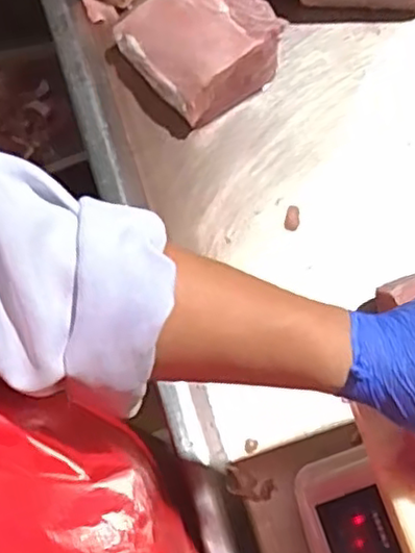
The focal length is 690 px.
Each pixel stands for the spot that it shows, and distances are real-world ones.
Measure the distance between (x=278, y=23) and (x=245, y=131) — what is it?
0.112 m

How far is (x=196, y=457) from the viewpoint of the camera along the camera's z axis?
589 millimetres

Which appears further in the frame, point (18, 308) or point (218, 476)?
point (218, 476)

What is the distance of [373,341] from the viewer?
372 millimetres

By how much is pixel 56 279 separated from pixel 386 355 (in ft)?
0.584

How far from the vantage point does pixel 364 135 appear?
2.335 ft

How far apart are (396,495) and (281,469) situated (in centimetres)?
20.3

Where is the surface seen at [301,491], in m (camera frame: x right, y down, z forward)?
(0.077, 0.175, 0.547)

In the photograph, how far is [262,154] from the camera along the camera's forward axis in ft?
2.343

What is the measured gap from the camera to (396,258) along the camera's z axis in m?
0.676

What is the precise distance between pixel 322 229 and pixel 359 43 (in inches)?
8.81

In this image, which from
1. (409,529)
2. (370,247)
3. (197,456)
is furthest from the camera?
(370,247)

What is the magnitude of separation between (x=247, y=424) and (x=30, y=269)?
0.340 m

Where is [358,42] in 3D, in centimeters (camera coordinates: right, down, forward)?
(16.5, -25.5, 75.9)

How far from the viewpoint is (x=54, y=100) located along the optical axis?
4.989 feet

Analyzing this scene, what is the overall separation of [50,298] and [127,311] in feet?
0.131

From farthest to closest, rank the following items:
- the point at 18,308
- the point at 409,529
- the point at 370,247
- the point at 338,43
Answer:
the point at 338,43
the point at 370,247
the point at 409,529
the point at 18,308

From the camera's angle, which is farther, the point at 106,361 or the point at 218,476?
the point at 218,476

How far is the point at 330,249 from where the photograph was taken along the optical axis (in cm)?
68.0

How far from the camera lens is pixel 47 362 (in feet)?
1.125

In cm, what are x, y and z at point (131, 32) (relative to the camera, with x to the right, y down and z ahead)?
(-7.8, -25.4, 73.8)

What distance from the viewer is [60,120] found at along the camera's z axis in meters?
1.504

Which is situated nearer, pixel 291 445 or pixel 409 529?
pixel 409 529
